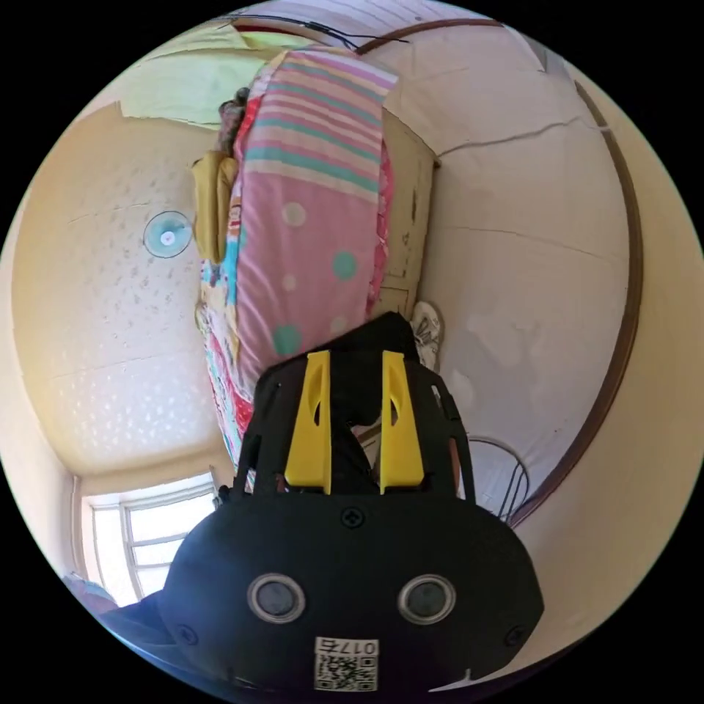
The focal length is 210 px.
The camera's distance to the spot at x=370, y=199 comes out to 0.321m.
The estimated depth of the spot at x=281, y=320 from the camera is 0.319m.
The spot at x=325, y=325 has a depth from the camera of 0.384m.
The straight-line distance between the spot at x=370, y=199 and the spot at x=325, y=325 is 0.261m.
